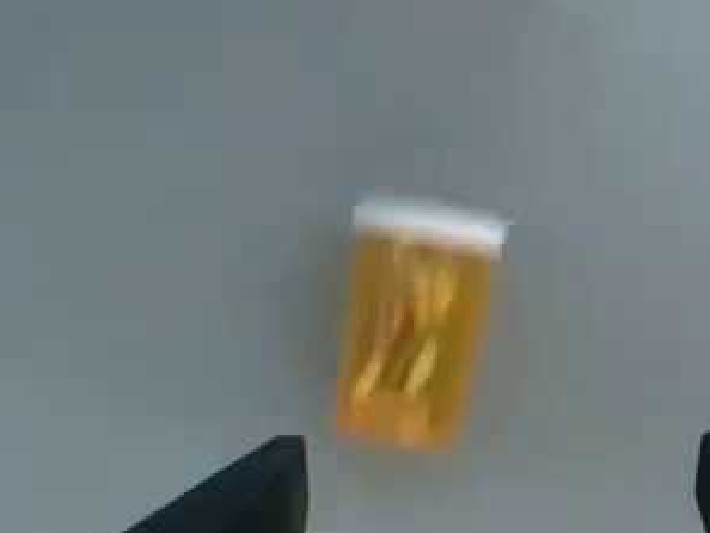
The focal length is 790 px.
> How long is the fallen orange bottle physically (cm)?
8.2 cm
